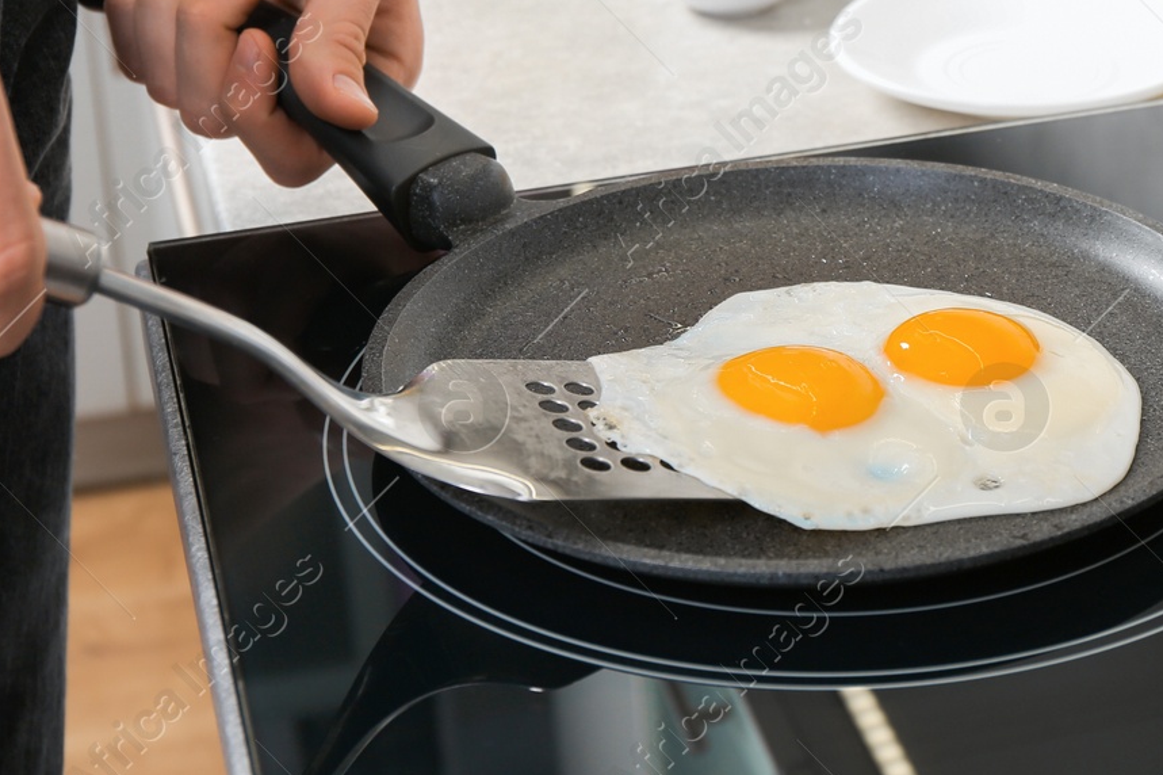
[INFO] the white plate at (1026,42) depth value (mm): 1086
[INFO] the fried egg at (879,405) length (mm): 143
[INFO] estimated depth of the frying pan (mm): 879
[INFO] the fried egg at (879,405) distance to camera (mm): 784
